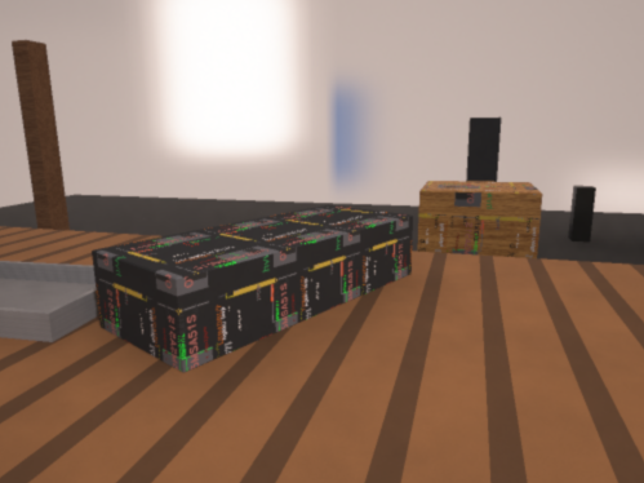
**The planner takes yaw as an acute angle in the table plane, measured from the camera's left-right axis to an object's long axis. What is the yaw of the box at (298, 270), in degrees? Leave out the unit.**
49

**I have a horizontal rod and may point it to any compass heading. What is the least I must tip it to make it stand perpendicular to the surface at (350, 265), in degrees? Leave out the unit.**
0

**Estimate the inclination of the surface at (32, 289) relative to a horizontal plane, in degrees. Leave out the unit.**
0

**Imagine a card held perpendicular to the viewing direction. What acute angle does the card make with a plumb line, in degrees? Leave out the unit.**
13

